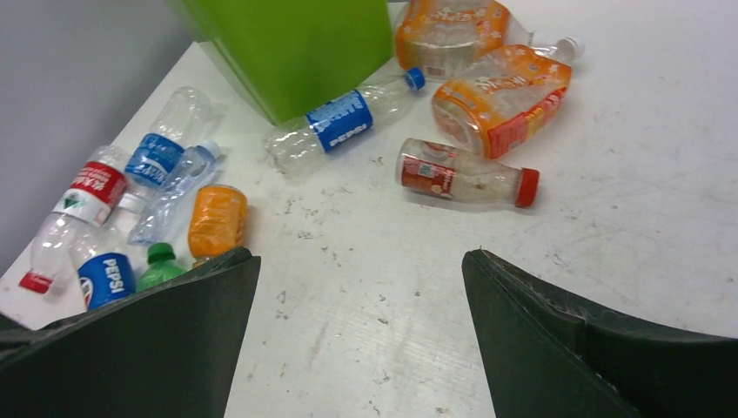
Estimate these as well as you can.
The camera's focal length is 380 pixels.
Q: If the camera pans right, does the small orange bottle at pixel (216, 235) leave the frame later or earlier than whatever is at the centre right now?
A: earlier
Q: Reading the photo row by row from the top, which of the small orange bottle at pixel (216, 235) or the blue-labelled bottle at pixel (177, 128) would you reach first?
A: the blue-labelled bottle
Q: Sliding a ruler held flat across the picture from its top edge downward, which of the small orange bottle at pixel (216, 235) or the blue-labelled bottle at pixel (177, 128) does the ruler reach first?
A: the blue-labelled bottle
